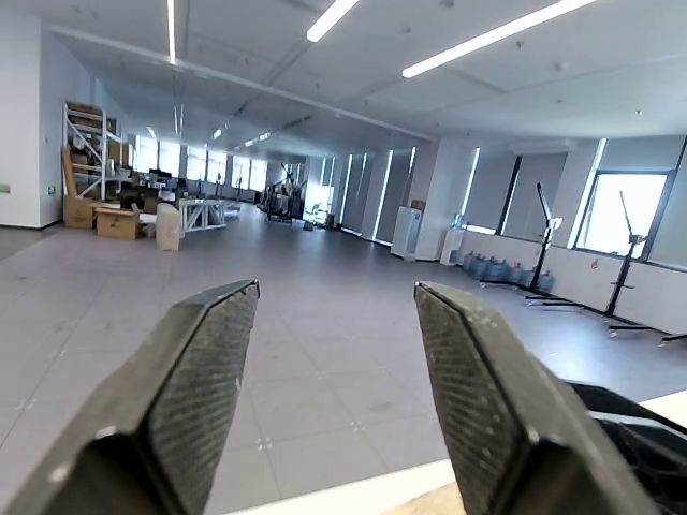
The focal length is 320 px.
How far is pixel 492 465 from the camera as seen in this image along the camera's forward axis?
56mm

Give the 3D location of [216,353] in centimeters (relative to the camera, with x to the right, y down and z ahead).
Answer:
(-2.8, 1.8, 7.2)

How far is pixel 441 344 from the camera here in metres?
0.08

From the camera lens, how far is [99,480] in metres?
0.05

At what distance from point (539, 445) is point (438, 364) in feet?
0.11

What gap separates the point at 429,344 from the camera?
0.288ft

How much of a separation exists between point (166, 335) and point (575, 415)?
0.07 meters

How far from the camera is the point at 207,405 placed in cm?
6.7

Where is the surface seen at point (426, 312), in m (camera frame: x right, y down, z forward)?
(0.023, 0.011, 0.090)

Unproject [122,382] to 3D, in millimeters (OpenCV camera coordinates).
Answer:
(-37, 18, 55)

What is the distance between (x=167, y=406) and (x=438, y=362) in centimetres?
5.9

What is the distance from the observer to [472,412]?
0.06 metres

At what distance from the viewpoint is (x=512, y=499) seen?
53 millimetres

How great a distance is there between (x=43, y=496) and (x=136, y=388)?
1.7 centimetres

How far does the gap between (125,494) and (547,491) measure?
65mm

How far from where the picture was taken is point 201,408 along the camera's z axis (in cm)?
6.5

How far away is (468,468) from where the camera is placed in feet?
0.21

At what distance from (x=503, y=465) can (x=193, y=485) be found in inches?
2.18
